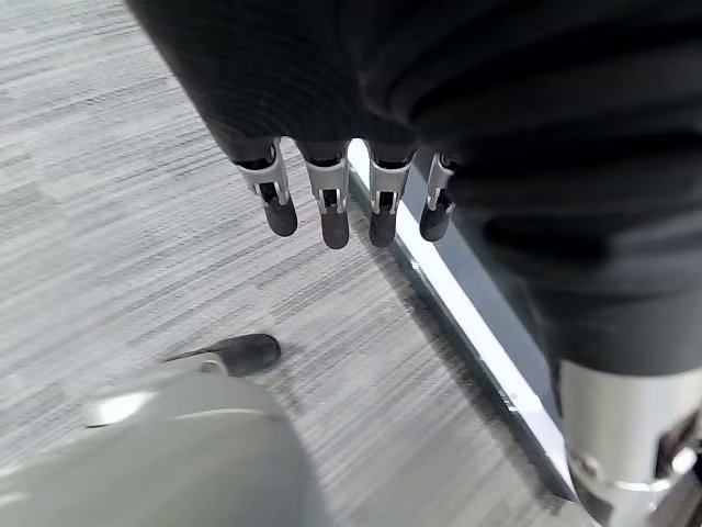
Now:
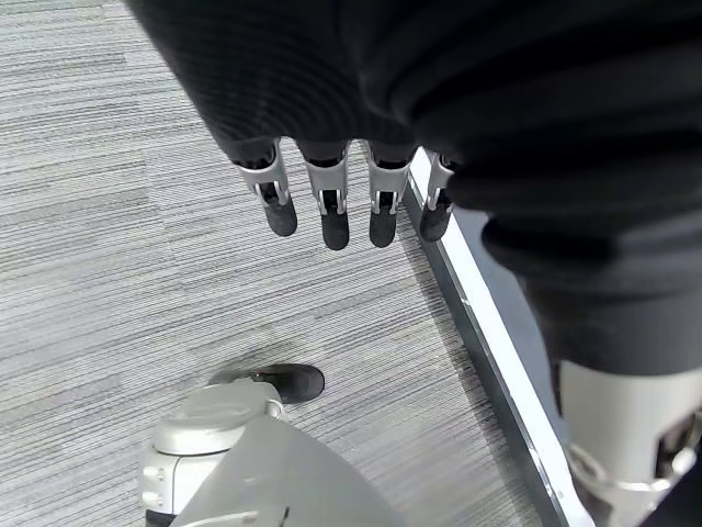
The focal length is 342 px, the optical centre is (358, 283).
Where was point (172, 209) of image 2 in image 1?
[72, 199]
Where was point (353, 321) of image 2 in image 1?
[298, 280]
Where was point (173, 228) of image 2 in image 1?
[78, 220]
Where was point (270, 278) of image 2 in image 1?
[199, 253]
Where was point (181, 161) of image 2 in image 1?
[70, 145]
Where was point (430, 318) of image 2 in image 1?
[376, 262]
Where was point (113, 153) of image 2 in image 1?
out of view
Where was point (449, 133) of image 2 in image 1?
on the gripper
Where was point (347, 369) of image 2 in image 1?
[300, 329]
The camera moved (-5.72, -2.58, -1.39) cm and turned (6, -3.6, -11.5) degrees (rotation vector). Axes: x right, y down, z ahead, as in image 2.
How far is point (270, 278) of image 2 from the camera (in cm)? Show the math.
Same point in image 1: (199, 253)
Lens distortion: small
Without the rotation = (199, 253) rotated by (-6, 3.6, 11.5) degrees = (231, 261)
Parallax in x = 231 - 270 = -39 px
Pixels from centre = 231 - 358 = -127 px
Depth = (focal length · move right - pixels from centre · move ahead) / parallax = (342 · (-5.72) - (-127) · (-1.39)) / (-39) = (-1956.24 - 176.53) / (-39) = -2132.77 / (-39) = 54.7 cm
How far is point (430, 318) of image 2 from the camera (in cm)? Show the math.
Same point in image 1: (376, 262)
Lens distortion: small
Without the rotation = (376, 262) rotated by (-6, 3.6, 11.5) degrees = (398, 304)
Parallax in x = 398 - 430 = -32 px
Pixels from centre = 398 - 358 = 40 px
Depth = (focal length · move right - pixels from centre · move ahead) / parallax = (342 · (-5.72) - 40 · (-1.39)) / (-32) = (-1956.24 - (-55.6)) / (-32) = -1900.64 / (-32) = 59.4 cm
